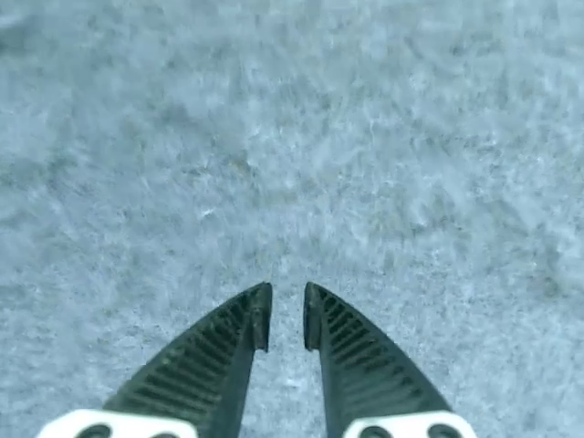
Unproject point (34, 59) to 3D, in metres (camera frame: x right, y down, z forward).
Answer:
(-0.114, -0.068, 0.175)

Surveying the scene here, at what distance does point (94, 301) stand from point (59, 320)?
0.055 ft

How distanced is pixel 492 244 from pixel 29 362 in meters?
0.199

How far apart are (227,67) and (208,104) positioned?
0.058ft

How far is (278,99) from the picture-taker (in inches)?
6.81

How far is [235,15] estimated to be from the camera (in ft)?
0.573

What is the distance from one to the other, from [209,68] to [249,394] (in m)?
0.137

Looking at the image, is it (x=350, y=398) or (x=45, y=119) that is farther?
(x=45, y=119)

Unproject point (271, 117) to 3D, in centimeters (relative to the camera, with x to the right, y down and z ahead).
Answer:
(-1.3, -4.3, 17.3)

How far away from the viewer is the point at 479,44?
0.173 metres

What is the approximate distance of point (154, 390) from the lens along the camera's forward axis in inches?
3.26

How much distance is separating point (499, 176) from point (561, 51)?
0.194 feet

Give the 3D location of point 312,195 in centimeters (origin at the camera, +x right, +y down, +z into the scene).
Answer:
(0.4, -1.0, 17.2)

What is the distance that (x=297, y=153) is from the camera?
6.78 inches

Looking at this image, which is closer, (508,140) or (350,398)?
(350,398)

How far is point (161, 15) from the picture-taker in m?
0.175

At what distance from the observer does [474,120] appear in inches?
6.75

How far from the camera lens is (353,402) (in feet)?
0.270

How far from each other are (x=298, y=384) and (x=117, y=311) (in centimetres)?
8.2

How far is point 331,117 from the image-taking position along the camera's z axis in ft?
0.566

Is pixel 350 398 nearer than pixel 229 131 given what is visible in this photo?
Yes
